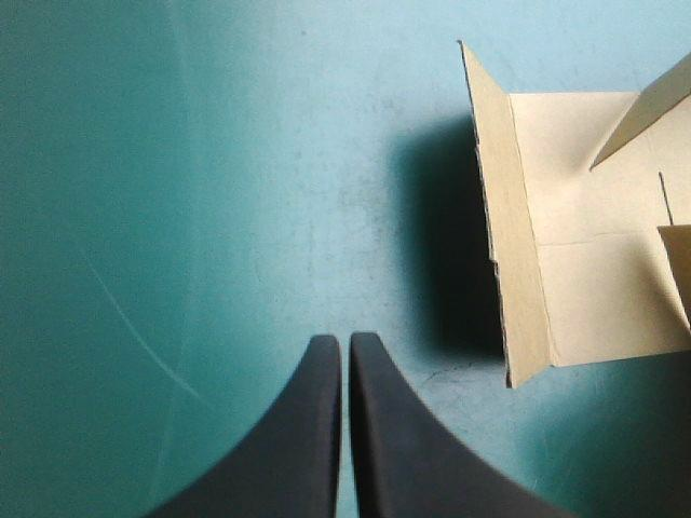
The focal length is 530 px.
Question: How far away does the spot at (401, 209) sit from the point where this was shot?
Answer: Approximately 0.336 metres.

Question: What is the depth value of the spot at (83, 76)?
Answer: Approximately 0.317 metres.

Question: Checking: how far is the spot at (211, 444) from my camera right now?
Answer: Approximately 0.292 metres.

